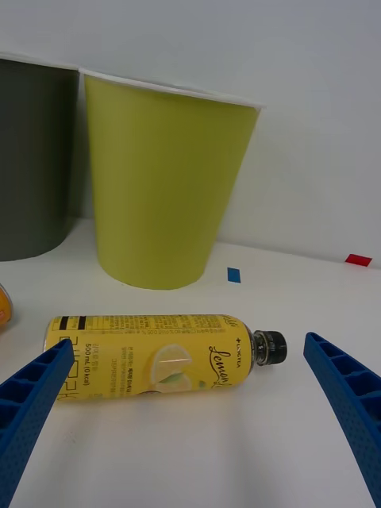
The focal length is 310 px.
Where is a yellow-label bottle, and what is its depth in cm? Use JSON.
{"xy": [155, 368], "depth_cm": 23.6}
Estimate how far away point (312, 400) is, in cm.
29.3
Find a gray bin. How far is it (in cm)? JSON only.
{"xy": [32, 158], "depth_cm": 34.6}
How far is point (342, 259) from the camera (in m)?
0.575
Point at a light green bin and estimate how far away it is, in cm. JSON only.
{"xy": [163, 182], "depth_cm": 31.9}
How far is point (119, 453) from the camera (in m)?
0.222
